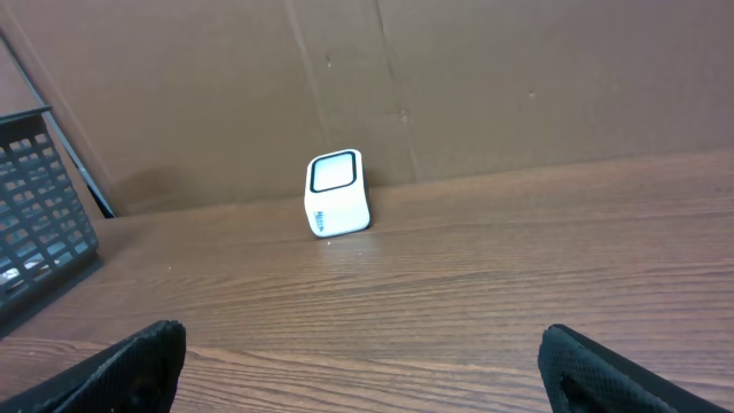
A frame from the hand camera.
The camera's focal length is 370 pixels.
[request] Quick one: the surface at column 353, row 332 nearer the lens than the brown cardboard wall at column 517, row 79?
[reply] Yes
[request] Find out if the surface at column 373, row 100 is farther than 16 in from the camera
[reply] Yes
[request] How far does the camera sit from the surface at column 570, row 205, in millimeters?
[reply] Approx. 465 mm
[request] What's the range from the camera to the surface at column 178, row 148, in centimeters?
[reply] Approx. 79.2 cm
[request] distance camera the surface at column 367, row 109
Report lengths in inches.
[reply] Approx. 24.5 in
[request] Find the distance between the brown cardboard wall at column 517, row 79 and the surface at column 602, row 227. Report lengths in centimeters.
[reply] Approx. 24.4 cm
